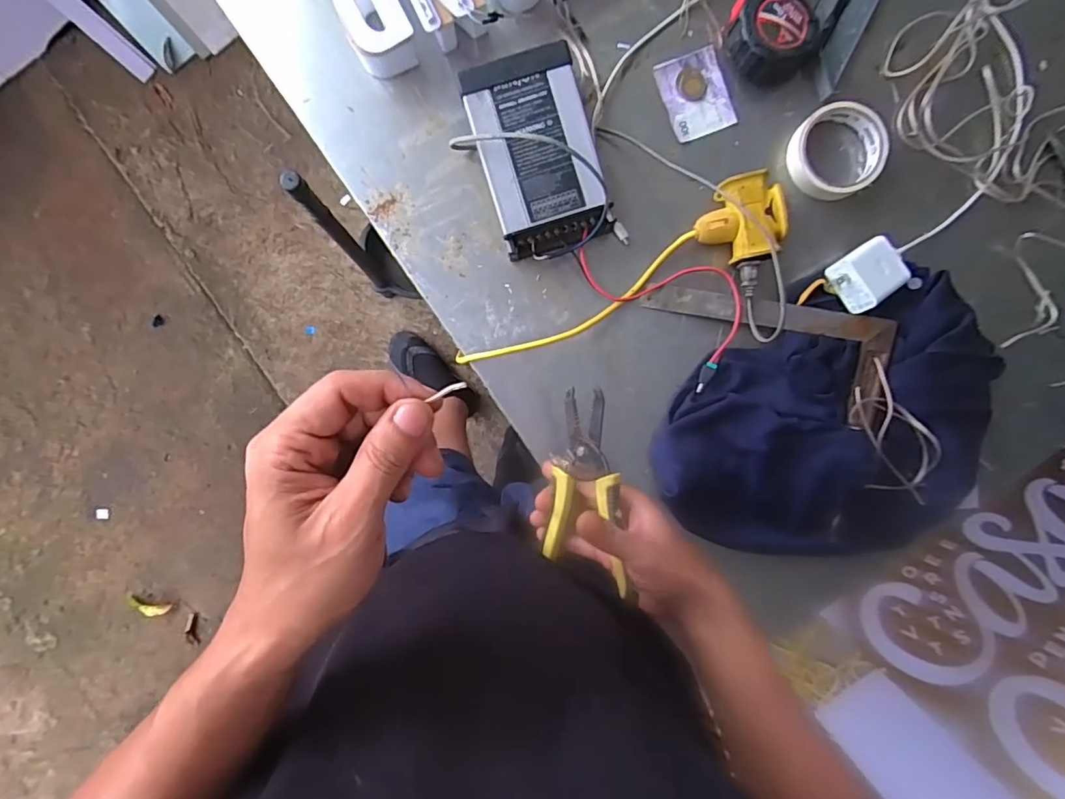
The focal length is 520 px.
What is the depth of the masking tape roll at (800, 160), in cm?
54.4
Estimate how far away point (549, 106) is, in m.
0.494
